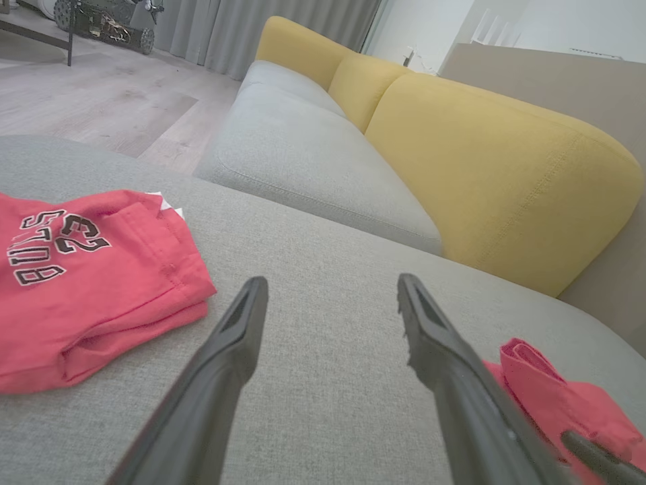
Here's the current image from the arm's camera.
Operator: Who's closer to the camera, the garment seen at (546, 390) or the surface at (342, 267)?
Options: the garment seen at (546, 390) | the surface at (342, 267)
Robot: the garment seen at (546, 390)
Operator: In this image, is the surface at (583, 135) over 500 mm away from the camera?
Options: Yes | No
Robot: Yes
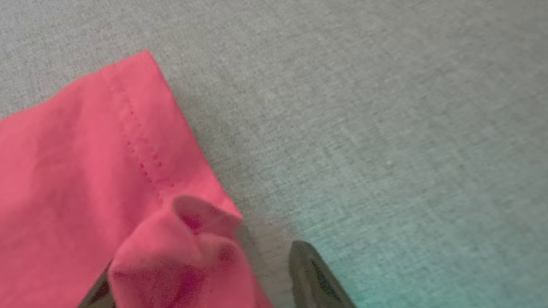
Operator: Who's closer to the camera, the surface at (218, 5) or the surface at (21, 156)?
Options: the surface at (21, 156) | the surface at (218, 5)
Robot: the surface at (21, 156)
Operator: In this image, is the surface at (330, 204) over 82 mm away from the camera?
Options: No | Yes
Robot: Yes
